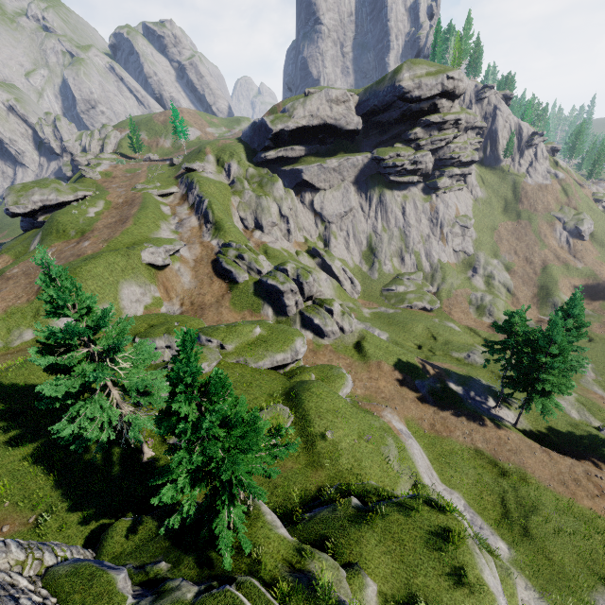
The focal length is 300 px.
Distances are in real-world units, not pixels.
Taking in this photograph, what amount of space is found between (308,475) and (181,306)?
2950cm

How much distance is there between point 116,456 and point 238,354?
10439 millimetres

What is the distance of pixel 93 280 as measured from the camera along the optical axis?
35719 mm

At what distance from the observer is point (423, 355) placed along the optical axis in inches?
1724

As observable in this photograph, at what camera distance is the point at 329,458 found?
58.3ft

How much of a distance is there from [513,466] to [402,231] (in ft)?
171

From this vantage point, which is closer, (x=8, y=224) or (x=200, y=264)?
(x=200, y=264)

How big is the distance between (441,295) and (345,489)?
5779 cm

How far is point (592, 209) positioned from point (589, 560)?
85.9 m

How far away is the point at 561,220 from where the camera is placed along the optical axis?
240ft

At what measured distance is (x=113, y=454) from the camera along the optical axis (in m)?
18.2

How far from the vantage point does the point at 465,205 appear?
2879 inches

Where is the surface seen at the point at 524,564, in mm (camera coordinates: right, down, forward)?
(13797, 16328, 18828)

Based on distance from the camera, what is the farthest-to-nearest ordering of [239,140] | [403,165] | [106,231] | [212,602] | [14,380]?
[239,140] → [403,165] → [106,231] → [14,380] → [212,602]

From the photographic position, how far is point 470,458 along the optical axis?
91.8 feet

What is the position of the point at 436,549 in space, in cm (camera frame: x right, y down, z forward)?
(507, 938, 1148)

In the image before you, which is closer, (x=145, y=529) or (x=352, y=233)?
(x=145, y=529)

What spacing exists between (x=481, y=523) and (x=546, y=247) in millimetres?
72141

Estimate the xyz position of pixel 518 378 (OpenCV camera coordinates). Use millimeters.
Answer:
(21321, 7511, 29859)

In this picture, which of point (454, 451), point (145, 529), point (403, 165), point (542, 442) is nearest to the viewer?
point (145, 529)

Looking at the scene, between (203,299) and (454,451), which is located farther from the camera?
(203,299)

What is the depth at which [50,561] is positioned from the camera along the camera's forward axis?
1009 centimetres

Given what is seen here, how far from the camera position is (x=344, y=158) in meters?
65.4
